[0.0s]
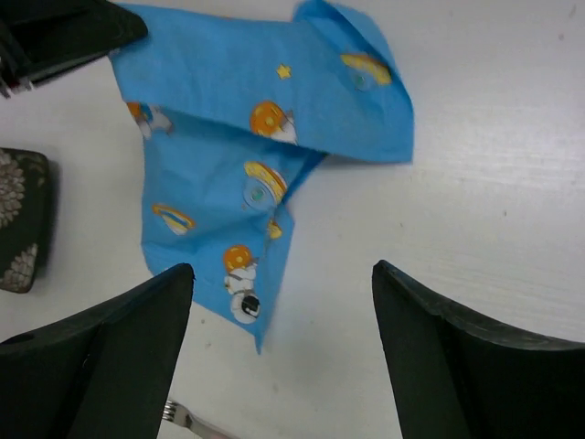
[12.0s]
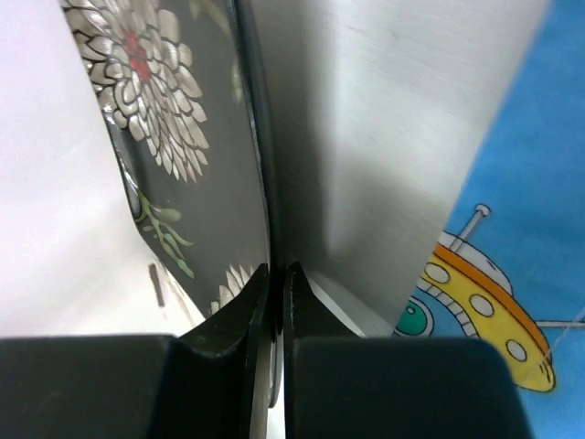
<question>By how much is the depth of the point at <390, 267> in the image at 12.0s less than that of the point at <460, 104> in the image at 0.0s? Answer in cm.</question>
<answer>21.8 cm</answer>
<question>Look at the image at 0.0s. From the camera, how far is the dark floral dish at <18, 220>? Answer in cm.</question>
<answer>roughly 50.3 cm</answer>
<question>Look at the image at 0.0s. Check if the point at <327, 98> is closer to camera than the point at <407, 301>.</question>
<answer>no</answer>
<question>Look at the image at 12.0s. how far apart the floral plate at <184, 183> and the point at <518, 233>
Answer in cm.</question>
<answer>roughly 15.6 cm</answer>
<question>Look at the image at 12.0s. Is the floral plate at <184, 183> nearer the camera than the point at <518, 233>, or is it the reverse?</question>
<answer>the point at <518, 233></answer>
